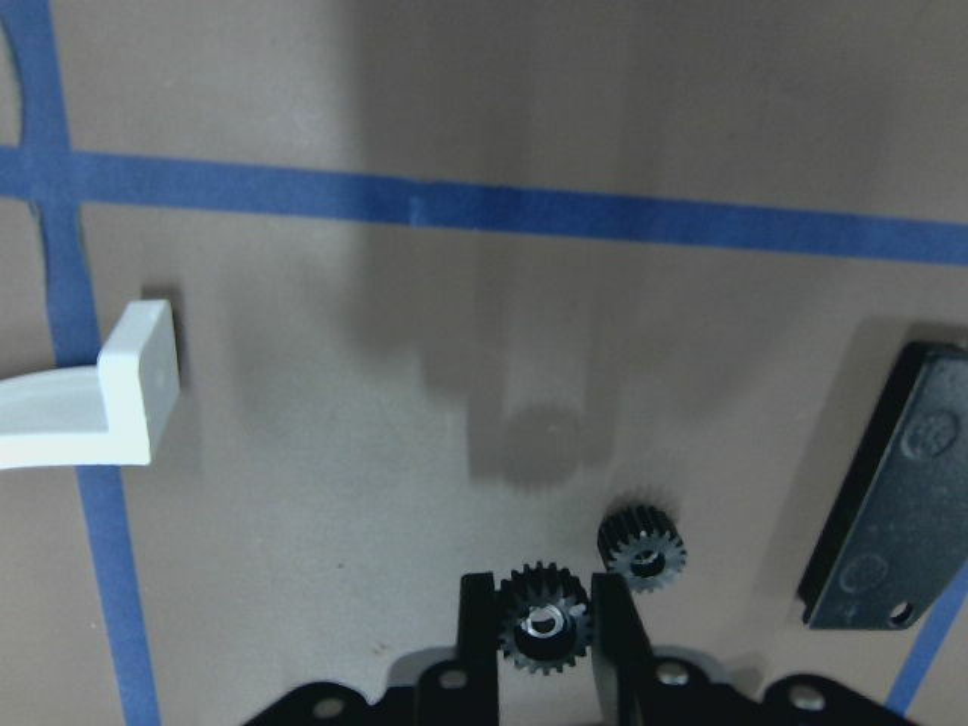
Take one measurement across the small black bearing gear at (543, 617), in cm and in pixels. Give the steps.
Physical size ≈ 2.3 cm
Edge pixels: (542, 564), (546, 673)
Apparent size = √((546 − 542)² + (673 − 564)²) = 109 px
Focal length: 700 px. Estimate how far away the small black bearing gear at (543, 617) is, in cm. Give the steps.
Depth = focal length × physical size ÷ apparent size = 700 × 2.3 ÷ 109 = 14.8 cm
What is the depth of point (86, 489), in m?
0.17
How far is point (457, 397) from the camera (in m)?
0.17
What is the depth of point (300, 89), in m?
0.14
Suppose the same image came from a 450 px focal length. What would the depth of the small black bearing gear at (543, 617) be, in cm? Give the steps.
Depth = focal length × physical size ÷ apparent size = 450 × 2.3 ÷ 109 = 9.5 cm
